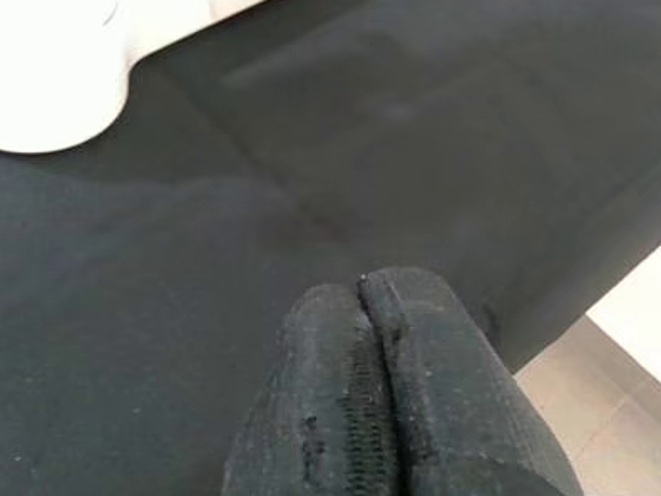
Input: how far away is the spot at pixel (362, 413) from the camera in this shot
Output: It's 62 millimetres away.
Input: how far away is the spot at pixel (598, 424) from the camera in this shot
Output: It's 1088 millimetres away.
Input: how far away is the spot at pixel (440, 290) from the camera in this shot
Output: It's 83 millimetres away.
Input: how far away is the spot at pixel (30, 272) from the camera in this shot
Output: It's 177 millimetres away.
